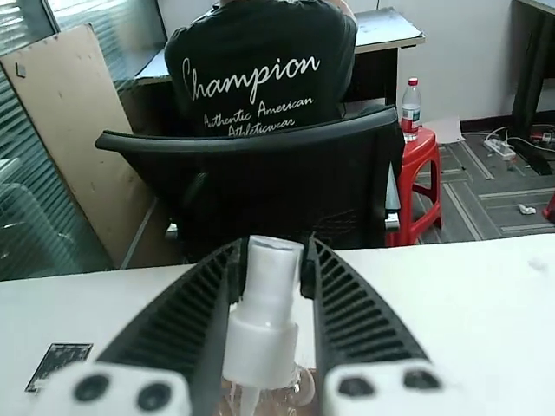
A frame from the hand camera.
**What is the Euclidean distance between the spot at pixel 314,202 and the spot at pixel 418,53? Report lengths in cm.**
roughly 169.7 centimeters

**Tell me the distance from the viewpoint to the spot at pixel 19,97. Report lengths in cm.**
roughly 102.6 centimeters

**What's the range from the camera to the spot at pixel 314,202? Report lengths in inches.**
roughly 28.2 inches

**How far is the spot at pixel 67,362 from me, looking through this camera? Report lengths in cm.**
roughly 52.8 centimeters

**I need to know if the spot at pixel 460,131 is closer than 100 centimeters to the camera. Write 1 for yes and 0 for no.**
0

